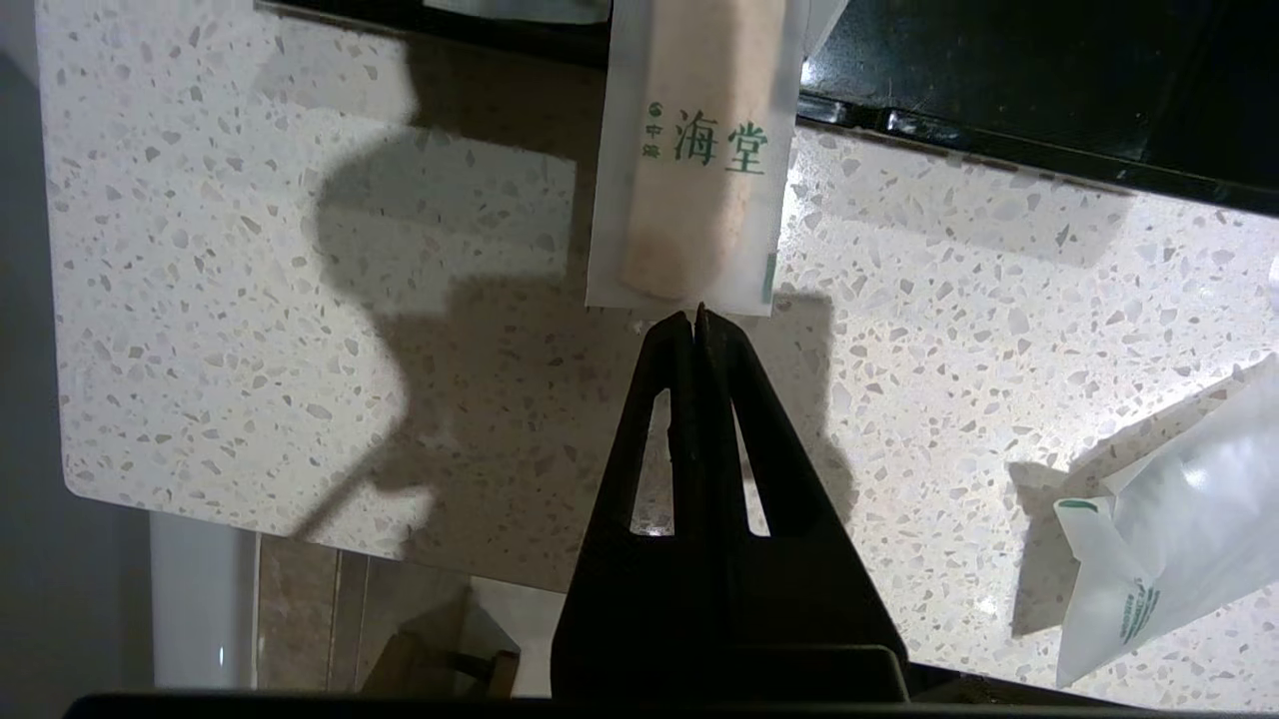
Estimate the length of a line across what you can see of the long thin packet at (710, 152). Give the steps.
Physical span ≈ 3.5 cm
Edge pixels: (601, 143), (789, 160)
Span in pixels = sqrt((789 - 601)^2 + (160 - 143)^2) = 189 px
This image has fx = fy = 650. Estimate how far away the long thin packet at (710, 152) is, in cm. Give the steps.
Distance = focal length * physical span / span in pixels = 650 * 3.5 / 189 = 12.0 cm
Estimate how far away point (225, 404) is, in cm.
18.6
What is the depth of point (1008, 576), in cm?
19.7
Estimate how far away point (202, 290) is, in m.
0.18
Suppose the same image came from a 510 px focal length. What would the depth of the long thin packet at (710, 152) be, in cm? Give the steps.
Distance = focal length * physical span / span in pixels = 510 * 3.5 / 189 = 9.4 cm
